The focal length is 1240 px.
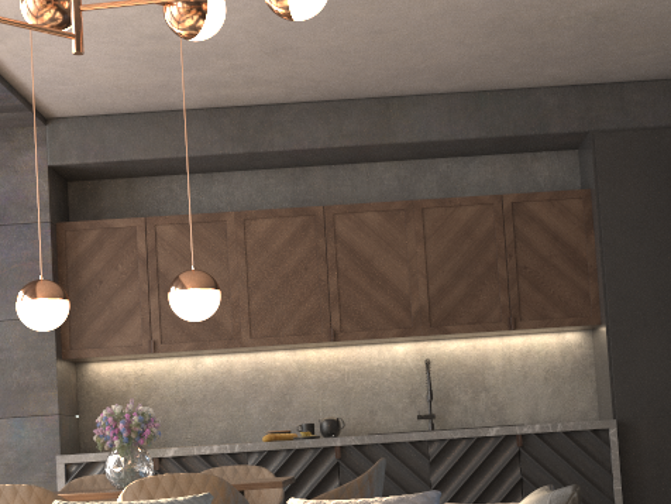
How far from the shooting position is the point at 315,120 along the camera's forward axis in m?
7.88

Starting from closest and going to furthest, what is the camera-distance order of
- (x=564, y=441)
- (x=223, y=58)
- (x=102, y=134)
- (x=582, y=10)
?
(x=582, y=10) < (x=223, y=58) < (x=564, y=441) < (x=102, y=134)

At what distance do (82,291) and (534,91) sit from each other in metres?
3.11

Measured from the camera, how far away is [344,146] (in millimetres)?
7848

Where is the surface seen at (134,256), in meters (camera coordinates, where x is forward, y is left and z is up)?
(7.93, 1.27, -0.03)

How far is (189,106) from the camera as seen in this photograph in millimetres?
7867

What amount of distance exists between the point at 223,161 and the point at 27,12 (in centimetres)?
400

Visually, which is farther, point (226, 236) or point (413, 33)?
point (226, 236)

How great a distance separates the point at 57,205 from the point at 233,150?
1.20 m

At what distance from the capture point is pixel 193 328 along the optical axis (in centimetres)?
785

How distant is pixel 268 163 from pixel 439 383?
181 centimetres

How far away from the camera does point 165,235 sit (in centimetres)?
794

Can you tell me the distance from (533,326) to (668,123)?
4.99ft

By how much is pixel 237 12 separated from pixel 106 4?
2.68 meters

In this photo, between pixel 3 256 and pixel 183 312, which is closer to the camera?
pixel 183 312

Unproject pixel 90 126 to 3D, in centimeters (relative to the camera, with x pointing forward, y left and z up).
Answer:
(793, 152, 78)

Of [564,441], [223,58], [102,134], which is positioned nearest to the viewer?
[223,58]

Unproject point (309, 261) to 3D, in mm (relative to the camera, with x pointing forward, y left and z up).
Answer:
(7885, 163, -66)

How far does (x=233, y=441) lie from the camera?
807 centimetres

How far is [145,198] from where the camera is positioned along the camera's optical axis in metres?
8.34

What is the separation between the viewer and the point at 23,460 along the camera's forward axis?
300 inches

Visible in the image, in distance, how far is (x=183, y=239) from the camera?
7.94 meters
